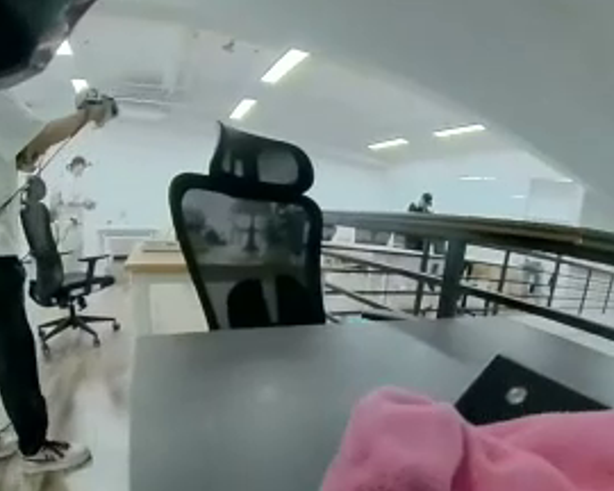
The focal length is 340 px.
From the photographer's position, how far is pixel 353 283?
3.073 m

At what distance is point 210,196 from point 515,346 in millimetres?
738

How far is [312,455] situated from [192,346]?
26.9cm

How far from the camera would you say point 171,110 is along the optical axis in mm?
6946

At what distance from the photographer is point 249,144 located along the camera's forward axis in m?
0.954

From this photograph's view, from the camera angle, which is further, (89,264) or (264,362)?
(89,264)

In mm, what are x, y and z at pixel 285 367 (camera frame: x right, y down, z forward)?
(-29, 139, 390)

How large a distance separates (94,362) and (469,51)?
3779 mm

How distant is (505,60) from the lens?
9.129ft

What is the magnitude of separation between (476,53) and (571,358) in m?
3.069

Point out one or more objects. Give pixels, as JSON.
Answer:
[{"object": "pink cloth", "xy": [544, 478]}]

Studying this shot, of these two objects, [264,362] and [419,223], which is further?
[419,223]

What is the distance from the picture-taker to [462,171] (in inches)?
237.47

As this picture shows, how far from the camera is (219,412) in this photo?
11.13 inches

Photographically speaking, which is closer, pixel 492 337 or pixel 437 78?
pixel 492 337

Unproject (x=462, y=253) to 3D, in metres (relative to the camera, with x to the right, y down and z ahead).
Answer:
(0.506, 0.008, 1.072)

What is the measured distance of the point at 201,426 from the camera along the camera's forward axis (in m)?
0.260

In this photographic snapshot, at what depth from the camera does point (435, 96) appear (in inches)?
113.67
